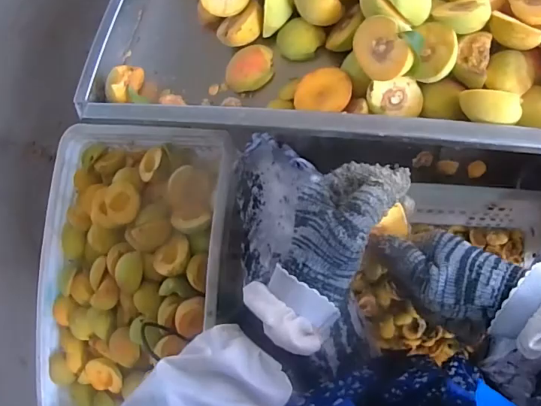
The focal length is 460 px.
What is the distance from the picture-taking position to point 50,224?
807mm

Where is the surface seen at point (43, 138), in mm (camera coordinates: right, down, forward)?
(-782, -189, 1410)

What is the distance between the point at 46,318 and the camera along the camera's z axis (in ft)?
2.544

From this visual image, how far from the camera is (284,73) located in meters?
0.540

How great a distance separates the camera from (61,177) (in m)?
0.825

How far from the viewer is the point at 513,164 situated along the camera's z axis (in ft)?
2.648

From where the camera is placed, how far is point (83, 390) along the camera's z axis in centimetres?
80.9

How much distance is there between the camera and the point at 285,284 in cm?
36.0

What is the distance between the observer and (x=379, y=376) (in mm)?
481

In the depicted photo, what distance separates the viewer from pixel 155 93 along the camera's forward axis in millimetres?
597

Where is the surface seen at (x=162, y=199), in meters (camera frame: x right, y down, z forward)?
(-0.179, -0.004, 0.746)

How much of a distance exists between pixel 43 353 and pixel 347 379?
60.6 centimetres

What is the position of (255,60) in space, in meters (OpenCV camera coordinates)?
(-0.022, -0.163, 0.524)
